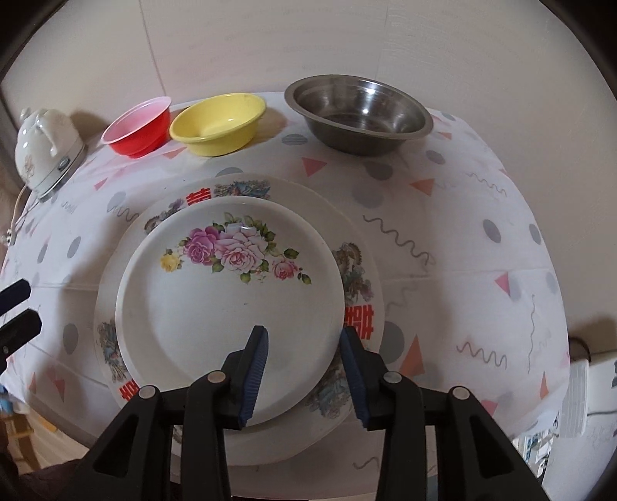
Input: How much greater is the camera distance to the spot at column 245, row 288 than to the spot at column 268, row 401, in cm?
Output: ~4.1 centimeters
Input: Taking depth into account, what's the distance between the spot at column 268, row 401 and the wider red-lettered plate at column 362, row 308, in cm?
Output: ~7.3 centimeters
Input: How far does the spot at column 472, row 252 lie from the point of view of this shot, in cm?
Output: ~19.4 centimeters
